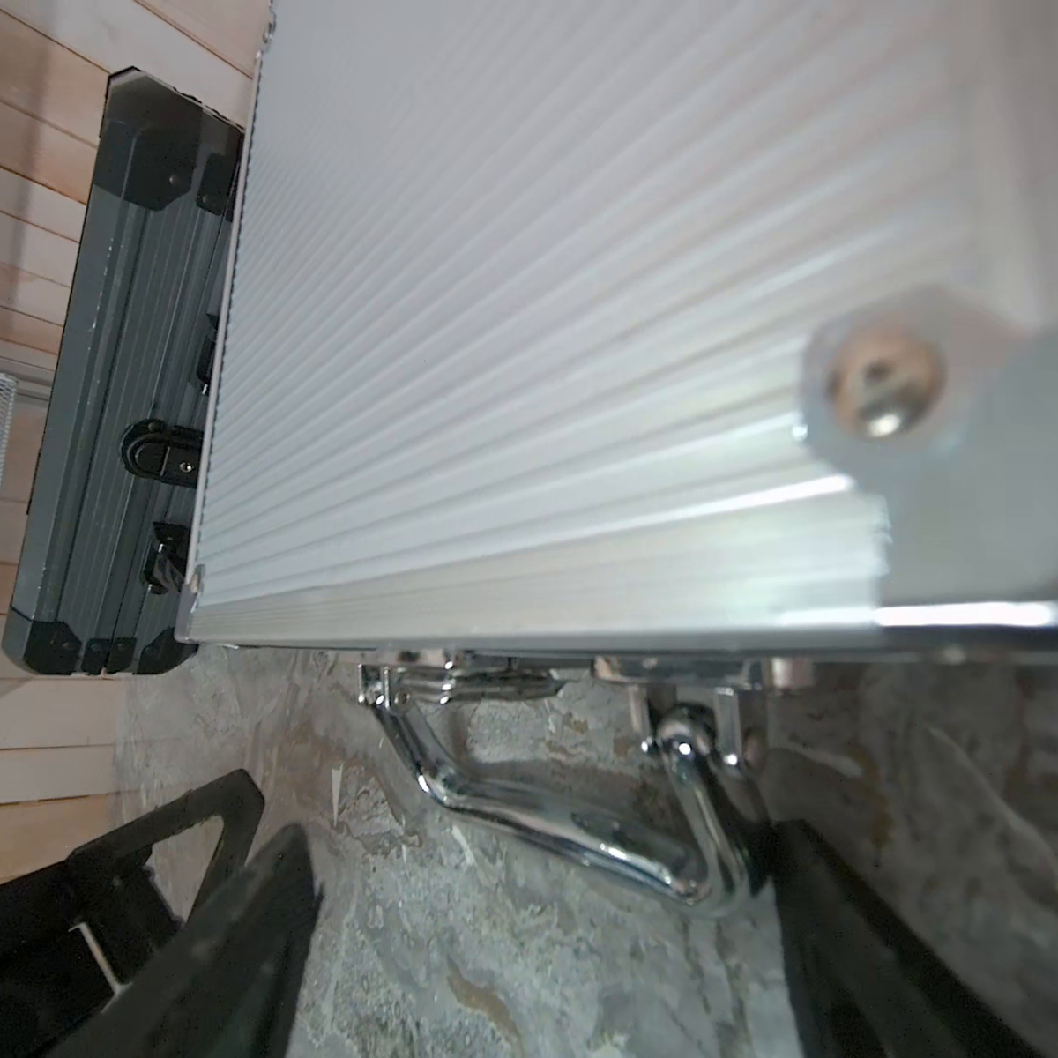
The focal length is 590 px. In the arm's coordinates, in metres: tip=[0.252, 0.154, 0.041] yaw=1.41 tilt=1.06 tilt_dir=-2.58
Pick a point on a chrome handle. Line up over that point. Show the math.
Chrome handle: pixel (697, 872)
Spot straight below the gripper: (668, 831)
Gap right in the picture ≈ 0.007 m
Gap up in the picture ≈ -0.005 m
Picture right, in the arm's axes = (cos(yaw), sin(yaw)) = (cos(1.41), sin(1.41)) = (0.160, 0.987)
Picture up, in the arm's axes = (-sin(yaw), cos(yaw)) = (-0.987, 0.160)
Move = gap right * picture right + gap up * picture up = 0.007 * (0.160, 0.987) + (-0.005) * (-0.987, 0.160) = (0.006, 0.006) m
Target = tip + move = (0.252, 0.154) + (0.006, 0.006) = (0.258, 0.160) m
Length of the move = sqrt(0.006^2 + 0.006^2) = 0.008 m
Lined up before moving (within 0.02 m)? 0.008 < 0.02, so yes
